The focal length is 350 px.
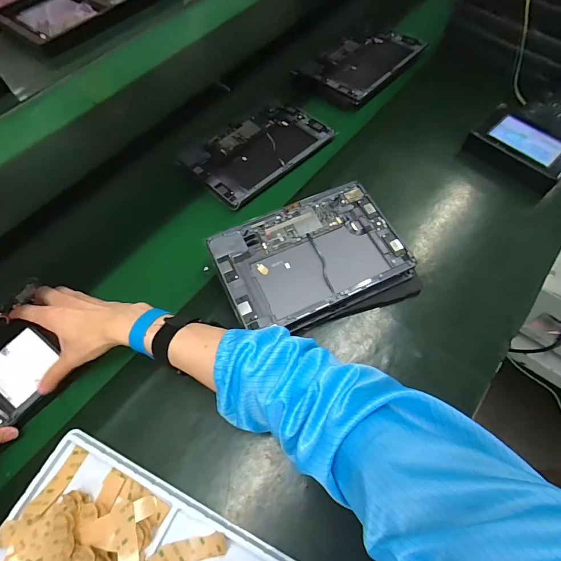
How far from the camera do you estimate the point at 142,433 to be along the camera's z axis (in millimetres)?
429

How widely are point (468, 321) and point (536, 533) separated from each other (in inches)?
15.58

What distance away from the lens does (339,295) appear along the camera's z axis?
0.474 m

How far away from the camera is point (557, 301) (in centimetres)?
57.2

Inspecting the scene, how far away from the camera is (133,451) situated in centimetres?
41.9

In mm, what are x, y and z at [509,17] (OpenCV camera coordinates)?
(453, -519, 691)

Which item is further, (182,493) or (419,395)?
(182,493)

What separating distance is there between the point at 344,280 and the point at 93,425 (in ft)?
1.225

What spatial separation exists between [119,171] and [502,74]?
0.792 meters

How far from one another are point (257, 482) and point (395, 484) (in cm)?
21.8

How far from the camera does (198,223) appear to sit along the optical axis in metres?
0.579

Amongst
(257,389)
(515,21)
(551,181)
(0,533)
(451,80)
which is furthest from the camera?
(451,80)

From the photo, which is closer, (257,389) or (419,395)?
(419,395)

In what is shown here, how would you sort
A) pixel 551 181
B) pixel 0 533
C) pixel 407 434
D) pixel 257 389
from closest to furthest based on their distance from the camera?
1. pixel 407 434
2. pixel 257 389
3. pixel 0 533
4. pixel 551 181

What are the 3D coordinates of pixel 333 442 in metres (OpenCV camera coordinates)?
(0.042, 0.128, 0.276)

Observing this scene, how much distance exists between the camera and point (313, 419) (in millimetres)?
307

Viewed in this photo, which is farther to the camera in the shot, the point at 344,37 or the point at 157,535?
the point at 344,37

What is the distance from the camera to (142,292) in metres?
0.523

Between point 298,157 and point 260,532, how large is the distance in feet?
1.869

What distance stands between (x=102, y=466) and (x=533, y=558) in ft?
1.379

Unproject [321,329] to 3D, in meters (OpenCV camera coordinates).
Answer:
(0.056, 0.067, 0.481)

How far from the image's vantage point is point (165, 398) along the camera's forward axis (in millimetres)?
445

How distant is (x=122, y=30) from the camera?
89.4 cm
